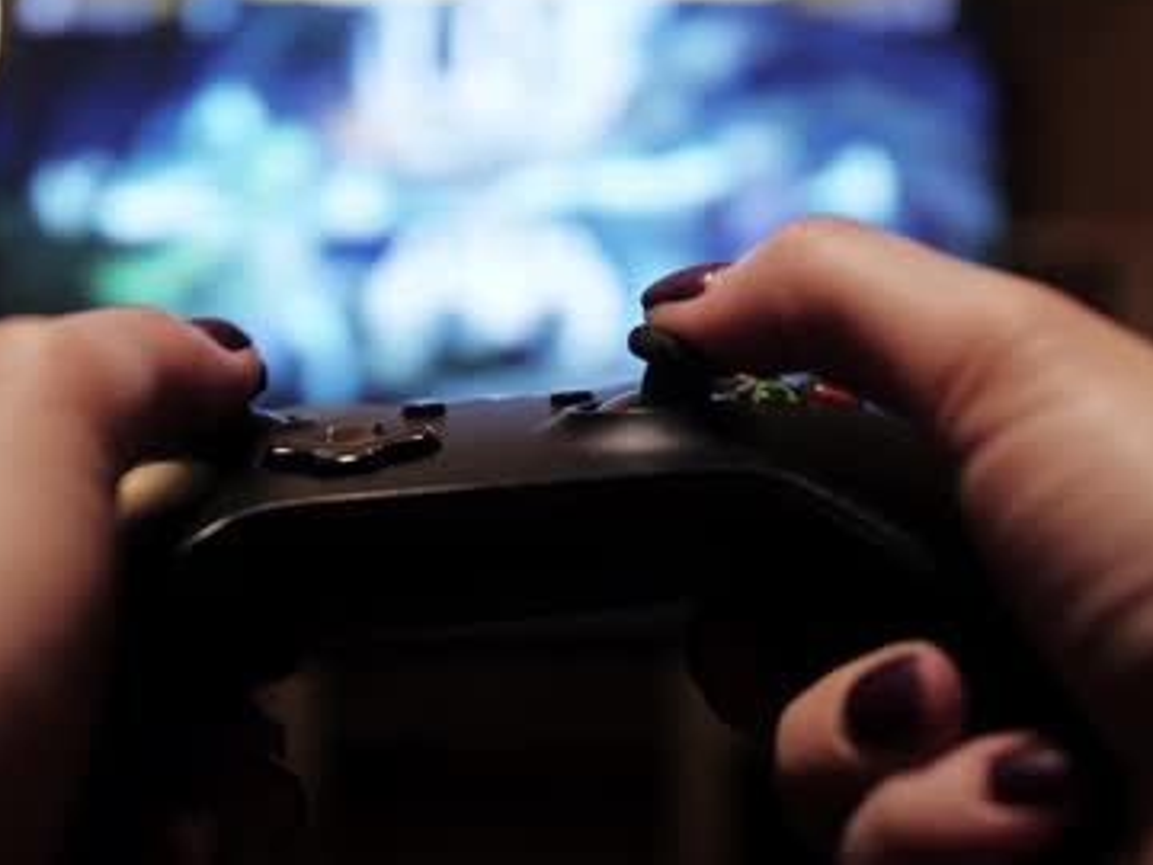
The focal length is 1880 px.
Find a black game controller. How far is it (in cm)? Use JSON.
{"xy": [578, 527], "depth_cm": 25.9}
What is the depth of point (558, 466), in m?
0.260
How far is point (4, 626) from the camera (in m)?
0.238
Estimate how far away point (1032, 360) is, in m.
0.252
